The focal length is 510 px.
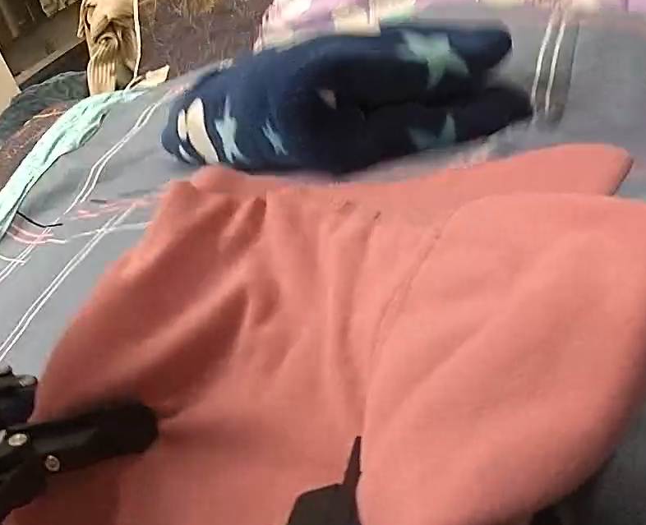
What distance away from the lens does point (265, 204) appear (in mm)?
200

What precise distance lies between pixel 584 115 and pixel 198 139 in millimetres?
355

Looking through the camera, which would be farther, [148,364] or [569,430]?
[148,364]

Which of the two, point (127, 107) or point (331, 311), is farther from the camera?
point (127, 107)

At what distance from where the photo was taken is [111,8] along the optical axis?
124.8 centimetres

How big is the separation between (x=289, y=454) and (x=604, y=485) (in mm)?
89

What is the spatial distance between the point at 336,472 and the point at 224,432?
4.1cm

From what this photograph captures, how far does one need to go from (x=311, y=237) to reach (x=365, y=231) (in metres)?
0.021

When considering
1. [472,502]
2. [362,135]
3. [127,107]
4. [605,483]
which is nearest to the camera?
[472,502]

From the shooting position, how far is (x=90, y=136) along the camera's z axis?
2.535 ft

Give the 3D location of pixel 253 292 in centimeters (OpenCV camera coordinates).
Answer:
(-2.4, 1.0, 17.4)

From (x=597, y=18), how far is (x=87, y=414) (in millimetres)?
579

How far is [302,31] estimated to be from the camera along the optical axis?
953mm

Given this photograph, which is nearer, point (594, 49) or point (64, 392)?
point (64, 392)

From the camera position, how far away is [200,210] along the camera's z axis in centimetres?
19.3

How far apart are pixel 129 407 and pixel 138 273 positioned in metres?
0.048

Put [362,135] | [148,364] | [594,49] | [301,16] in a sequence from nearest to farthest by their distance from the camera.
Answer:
[148,364] < [362,135] < [594,49] < [301,16]

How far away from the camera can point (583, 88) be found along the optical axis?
395 mm

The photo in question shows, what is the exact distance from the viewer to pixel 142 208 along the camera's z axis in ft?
1.433

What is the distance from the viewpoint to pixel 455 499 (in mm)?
67

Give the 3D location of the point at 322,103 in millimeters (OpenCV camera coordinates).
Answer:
(-3, -97, 299)

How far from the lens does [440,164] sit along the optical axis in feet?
0.987

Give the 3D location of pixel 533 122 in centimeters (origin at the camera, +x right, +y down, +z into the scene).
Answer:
(16.4, -11.6, 37.1)
